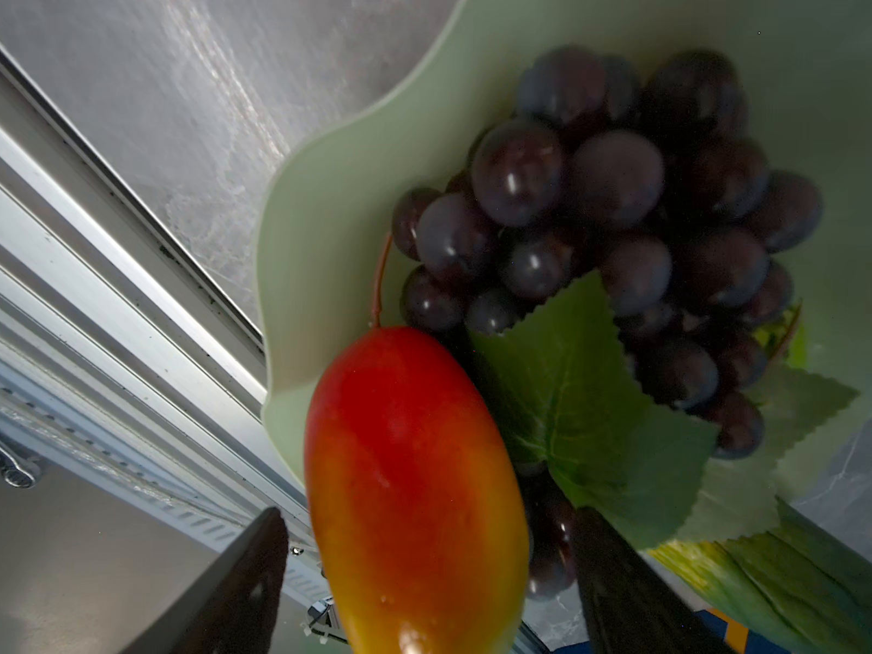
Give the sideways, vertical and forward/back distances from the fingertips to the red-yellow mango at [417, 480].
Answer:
Left: 0.2 inches, then up: 1.1 inches, then back: 0.4 inches.
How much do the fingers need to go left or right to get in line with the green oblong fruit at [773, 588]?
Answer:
Right: 4.8 inches.
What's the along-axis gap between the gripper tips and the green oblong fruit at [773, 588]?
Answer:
0.6 inches.
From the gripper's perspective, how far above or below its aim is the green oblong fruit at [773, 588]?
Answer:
Down: 2.0 inches.
